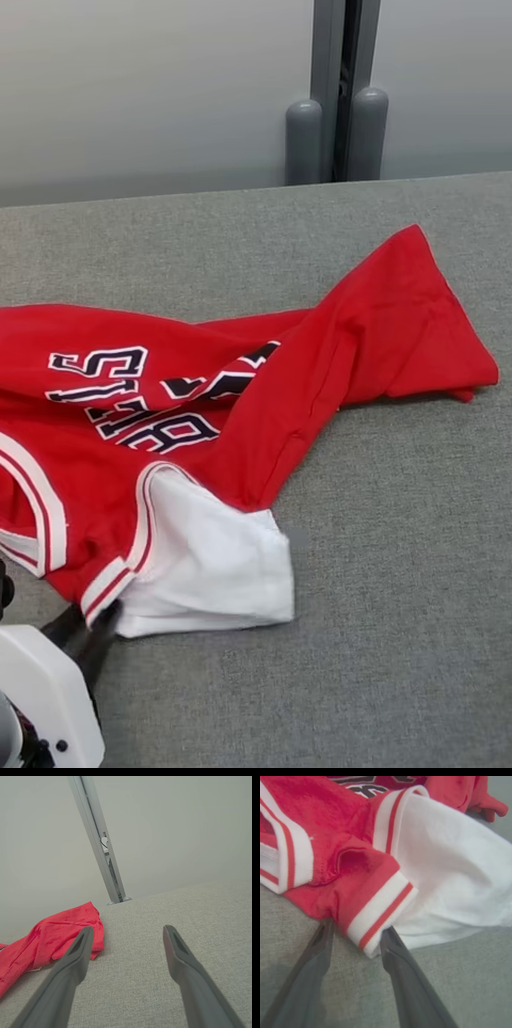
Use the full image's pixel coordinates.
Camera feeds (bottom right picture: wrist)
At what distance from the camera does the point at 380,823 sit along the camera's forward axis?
116 mm

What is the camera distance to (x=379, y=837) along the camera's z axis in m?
0.12

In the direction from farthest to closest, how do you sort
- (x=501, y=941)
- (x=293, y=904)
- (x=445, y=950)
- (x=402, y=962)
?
(x=501, y=941), (x=445, y=950), (x=293, y=904), (x=402, y=962)

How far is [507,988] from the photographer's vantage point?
18.2cm

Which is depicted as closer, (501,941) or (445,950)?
(445,950)

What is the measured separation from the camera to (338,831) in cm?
11.6

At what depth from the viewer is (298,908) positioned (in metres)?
0.10

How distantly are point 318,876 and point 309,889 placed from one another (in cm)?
1.1

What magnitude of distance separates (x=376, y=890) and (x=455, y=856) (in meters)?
0.05

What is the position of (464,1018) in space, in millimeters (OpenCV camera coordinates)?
(64, 95, 143)

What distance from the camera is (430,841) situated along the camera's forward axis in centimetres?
11.1

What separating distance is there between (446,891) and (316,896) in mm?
78

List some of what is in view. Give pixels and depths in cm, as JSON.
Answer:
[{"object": "garment", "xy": [331, 846], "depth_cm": 9.7}]

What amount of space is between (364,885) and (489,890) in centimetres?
7.5

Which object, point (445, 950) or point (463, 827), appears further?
point (445, 950)

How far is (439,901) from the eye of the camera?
4.27 inches

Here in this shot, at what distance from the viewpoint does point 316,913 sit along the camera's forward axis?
10.0 cm

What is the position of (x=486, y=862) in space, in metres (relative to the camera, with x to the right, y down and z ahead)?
(0.058, -0.023, 0.110)
